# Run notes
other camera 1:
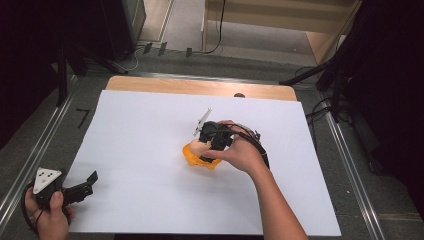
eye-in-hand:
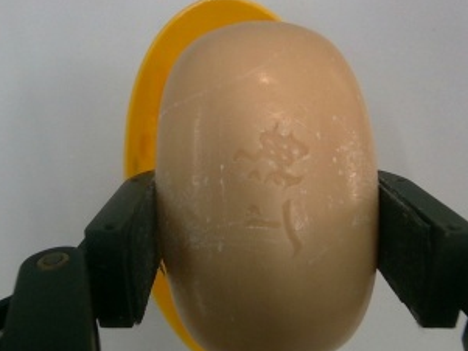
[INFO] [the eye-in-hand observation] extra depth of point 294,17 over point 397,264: 9.5 cm
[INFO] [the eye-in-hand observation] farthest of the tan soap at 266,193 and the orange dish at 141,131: the orange dish
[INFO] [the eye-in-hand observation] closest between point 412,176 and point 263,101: point 263,101
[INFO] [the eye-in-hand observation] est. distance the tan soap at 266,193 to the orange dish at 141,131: 6.8 cm
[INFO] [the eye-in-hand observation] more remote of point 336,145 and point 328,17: point 328,17
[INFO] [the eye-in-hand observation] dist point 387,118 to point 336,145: 11.7 cm
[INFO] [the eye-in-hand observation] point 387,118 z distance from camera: 16.8 cm
